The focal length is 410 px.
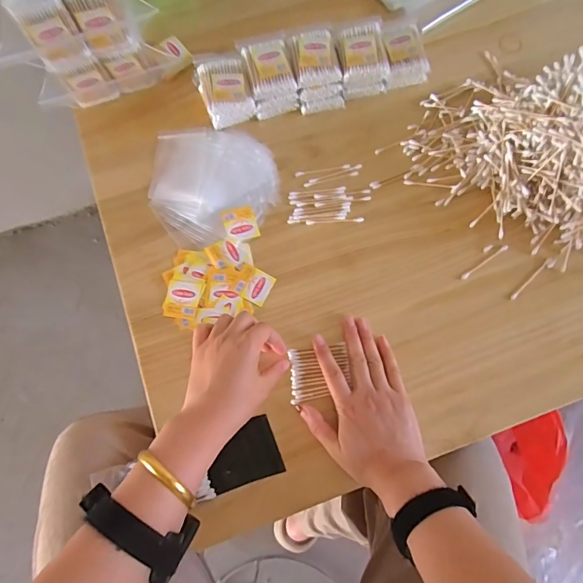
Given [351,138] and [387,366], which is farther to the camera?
[351,138]

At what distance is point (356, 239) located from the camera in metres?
0.51

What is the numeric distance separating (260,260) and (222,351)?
144mm

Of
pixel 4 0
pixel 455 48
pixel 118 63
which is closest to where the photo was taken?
pixel 4 0

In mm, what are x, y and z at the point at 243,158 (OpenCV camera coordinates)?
(-61, -170, 527)

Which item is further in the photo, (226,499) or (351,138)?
(351,138)

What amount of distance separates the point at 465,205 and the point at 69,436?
54.4 cm

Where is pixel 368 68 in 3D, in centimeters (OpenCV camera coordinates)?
(9.6, -27.7, 51.5)

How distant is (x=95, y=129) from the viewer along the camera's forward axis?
1.832 feet

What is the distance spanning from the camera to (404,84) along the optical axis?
0.56 m

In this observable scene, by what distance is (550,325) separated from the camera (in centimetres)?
47.5

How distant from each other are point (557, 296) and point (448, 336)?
0.445 ft

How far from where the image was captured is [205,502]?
1.422 feet

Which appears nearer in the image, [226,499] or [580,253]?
[226,499]

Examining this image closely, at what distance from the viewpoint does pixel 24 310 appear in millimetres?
1001

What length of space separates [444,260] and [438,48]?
0.31 metres

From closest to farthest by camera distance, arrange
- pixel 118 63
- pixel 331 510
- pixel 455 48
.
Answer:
pixel 118 63
pixel 455 48
pixel 331 510

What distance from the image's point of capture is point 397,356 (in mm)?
476

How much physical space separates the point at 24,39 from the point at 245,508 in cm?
56.2

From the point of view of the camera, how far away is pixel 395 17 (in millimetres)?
586

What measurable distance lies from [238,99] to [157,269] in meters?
0.23

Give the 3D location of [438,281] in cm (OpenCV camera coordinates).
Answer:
(17.6, -1.2, 49.5)

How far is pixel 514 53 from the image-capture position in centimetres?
56.8
